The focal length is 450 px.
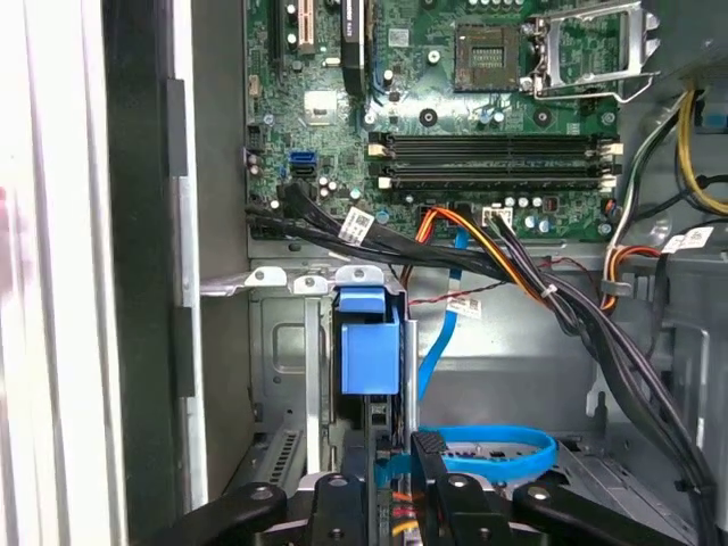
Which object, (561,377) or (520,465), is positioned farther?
(561,377)

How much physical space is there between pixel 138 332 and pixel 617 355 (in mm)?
212

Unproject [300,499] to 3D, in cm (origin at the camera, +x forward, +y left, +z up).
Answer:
(11.5, 1.6, -5.6)

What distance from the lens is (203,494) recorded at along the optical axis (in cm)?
16.7

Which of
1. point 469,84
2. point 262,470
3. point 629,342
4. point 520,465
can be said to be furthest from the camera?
point 469,84

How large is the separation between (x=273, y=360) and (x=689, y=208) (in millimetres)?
308

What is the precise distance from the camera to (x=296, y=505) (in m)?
0.11

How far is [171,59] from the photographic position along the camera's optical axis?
14.9 centimetres

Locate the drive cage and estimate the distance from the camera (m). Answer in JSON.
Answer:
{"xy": [284, 341], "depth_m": 0.322}

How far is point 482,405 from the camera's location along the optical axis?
0.33 metres

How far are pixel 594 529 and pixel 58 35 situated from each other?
20.2 centimetres

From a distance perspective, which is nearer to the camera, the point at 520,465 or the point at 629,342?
the point at 520,465

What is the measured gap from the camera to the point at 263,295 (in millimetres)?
319

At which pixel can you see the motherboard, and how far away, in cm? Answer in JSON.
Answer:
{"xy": [455, 91], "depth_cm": 29.5}

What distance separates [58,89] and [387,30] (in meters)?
0.22

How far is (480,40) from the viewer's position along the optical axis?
29.2 centimetres

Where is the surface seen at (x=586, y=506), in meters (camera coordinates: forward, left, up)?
(0.105, -0.053, -0.054)

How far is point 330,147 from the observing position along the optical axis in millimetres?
299

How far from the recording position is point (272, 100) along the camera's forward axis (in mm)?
297
